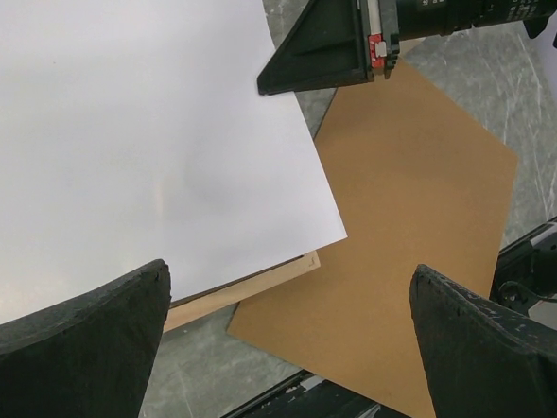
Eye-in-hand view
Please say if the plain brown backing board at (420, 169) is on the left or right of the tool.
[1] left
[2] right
2
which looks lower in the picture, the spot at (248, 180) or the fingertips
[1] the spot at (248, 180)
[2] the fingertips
2
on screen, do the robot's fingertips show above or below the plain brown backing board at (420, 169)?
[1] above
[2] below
2
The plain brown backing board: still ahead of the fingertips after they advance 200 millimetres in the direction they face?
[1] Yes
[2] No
1
